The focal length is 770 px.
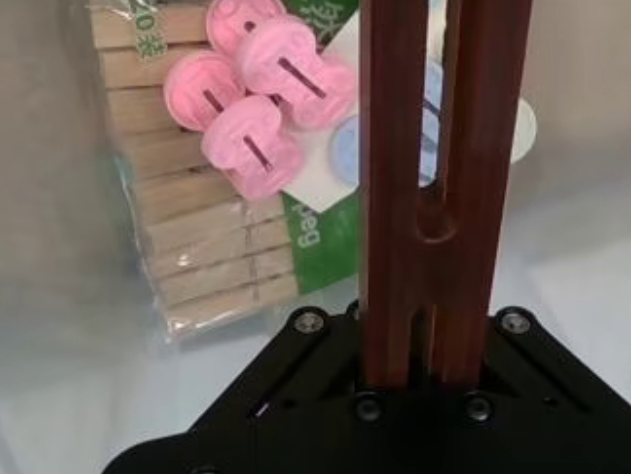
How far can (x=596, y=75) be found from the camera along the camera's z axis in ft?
1.17

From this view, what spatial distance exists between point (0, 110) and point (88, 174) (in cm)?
4.3

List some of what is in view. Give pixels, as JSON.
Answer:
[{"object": "clothes pegs", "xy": [189, 209]}]

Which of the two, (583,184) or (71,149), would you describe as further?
(583,184)

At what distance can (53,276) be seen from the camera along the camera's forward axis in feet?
1.14

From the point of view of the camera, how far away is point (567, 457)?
116 millimetres

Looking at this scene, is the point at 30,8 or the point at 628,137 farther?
the point at 628,137

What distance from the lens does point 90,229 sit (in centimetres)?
33.9

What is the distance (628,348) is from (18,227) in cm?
31.9

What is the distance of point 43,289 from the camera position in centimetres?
35.0

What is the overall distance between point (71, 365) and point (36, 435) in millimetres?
37

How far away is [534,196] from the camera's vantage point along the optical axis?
1.264 feet

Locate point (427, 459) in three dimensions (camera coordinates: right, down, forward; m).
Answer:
(0.017, 0.033, 0.117)

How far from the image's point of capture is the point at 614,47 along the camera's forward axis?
34.9 centimetres

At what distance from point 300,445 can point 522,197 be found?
0.29 metres

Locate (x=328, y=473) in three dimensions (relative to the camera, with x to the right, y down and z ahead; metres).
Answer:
(0.002, 0.034, 0.116)

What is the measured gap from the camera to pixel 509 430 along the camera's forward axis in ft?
0.40
